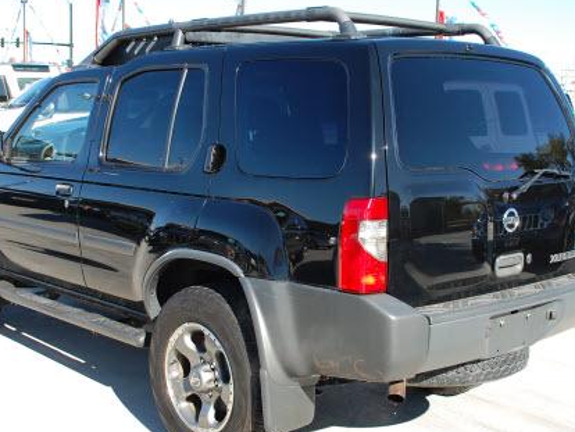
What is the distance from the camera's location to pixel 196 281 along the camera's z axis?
4.07 metres

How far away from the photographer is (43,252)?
5040 mm

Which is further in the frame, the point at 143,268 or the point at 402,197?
the point at 143,268

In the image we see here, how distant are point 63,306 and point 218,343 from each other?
153 centimetres

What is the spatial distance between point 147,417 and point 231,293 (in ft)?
3.59

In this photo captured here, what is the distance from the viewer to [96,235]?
452 cm

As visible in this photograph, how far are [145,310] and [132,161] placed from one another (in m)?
0.76

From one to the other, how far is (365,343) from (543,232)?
4.13 feet

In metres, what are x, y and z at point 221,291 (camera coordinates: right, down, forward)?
(-0.30, 0.34, 3.87)

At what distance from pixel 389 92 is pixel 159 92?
1.41 meters

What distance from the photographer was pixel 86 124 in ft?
15.7

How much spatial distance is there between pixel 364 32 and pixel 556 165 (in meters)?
1.16

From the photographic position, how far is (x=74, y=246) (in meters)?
4.72

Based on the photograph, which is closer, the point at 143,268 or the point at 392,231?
the point at 392,231

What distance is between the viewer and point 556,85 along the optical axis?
4.49 metres

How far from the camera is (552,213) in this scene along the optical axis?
4121 millimetres

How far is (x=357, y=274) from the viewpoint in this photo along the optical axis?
3.33 m

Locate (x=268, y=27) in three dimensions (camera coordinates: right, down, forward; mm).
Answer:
(-121, -1215, 5544)

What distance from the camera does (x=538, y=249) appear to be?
4.06 meters

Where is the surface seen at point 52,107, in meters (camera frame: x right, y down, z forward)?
(-1.43, -0.66, 5.23)

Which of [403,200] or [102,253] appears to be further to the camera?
[102,253]
